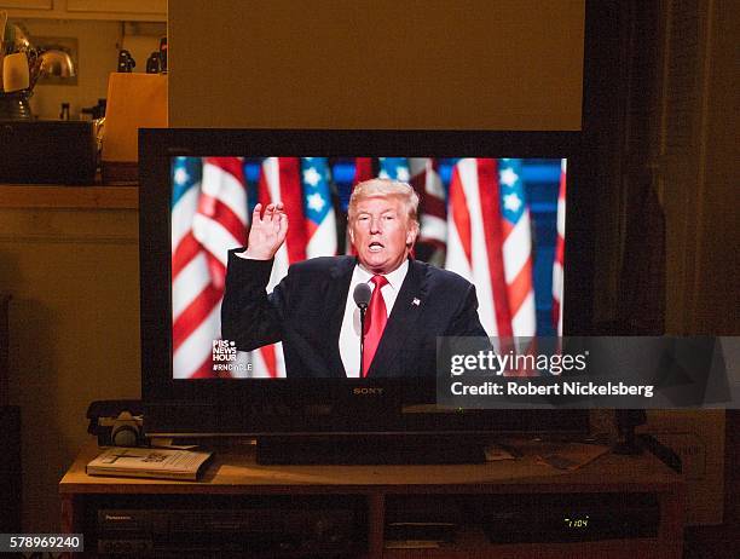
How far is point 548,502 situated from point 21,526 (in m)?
1.35

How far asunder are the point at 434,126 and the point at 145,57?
2.99m

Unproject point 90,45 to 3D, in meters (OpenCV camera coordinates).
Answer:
(-1.44, -1.21, 4.87)

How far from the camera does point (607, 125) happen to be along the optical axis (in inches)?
141

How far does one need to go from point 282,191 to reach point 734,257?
5.39 feet

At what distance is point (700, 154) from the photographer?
2945 millimetres

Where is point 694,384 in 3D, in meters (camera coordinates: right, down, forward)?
(0.83, 0.27, 2.42)

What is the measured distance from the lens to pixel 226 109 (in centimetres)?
219

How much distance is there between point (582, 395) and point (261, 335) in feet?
2.36

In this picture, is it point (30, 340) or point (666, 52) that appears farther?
point (666, 52)

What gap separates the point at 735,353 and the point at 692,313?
301 millimetres

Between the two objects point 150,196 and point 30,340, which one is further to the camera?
point 30,340

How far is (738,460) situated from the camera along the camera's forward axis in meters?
2.61

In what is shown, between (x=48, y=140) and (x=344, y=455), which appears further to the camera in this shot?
(x=48, y=140)

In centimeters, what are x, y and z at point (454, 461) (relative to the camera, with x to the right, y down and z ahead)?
(18, 38, 199)

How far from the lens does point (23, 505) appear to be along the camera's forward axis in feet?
8.13

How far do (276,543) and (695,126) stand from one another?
6.26 feet

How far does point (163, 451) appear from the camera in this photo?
197cm

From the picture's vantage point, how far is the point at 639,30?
343cm

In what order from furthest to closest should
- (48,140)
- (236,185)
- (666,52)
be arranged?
(666,52)
(48,140)
(236,185)

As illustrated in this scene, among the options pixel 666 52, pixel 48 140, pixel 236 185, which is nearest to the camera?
pixel 236 185

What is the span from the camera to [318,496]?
1.94 meters

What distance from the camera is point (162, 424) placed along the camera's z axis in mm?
1991
